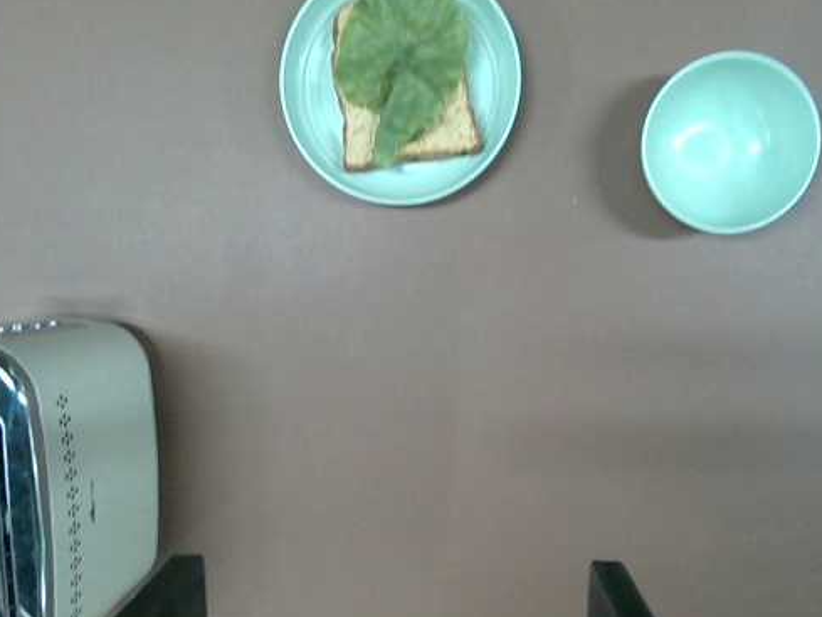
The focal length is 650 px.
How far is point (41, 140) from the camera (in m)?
0.573
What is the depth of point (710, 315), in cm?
56.2
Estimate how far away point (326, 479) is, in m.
0.599
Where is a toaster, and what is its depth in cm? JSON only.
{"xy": [27, 431], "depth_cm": 41.9}
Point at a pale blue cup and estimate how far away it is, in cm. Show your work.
Position in the image: (730, 128)
Endpoints: (732, 51), (732, 232)
Size in pixels = 232 - 51 = 181 px
Physical size ≈ 13.9 cm
Depth = focal length × physical size / size in pixels = 650 × 13.9 / 181 = 49.9 cm
